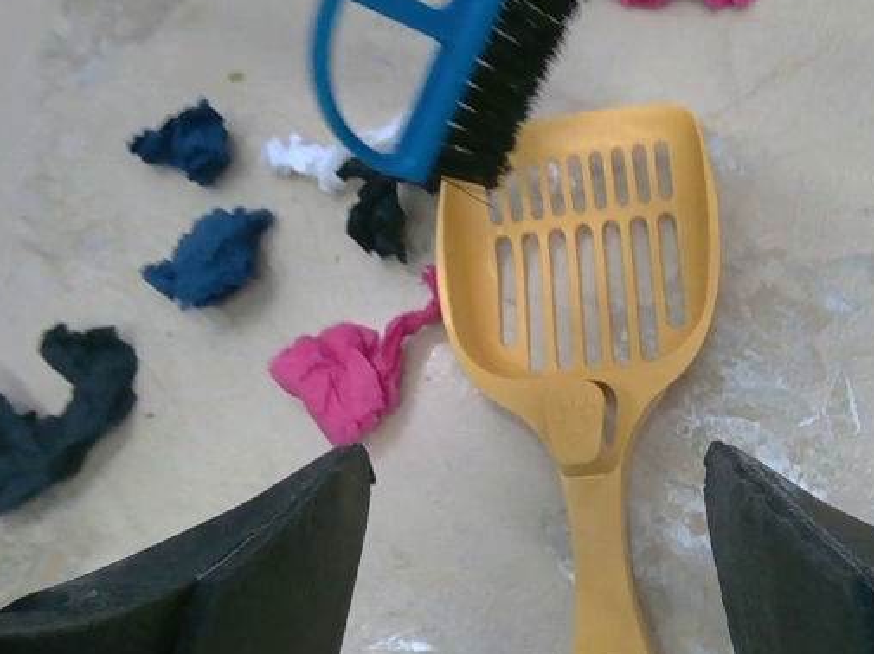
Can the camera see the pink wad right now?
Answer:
Yes
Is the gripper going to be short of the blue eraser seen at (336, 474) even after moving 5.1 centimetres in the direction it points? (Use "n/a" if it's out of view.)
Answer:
n/a
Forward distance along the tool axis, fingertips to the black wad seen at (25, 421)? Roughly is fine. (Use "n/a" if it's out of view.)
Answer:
13 centimetres
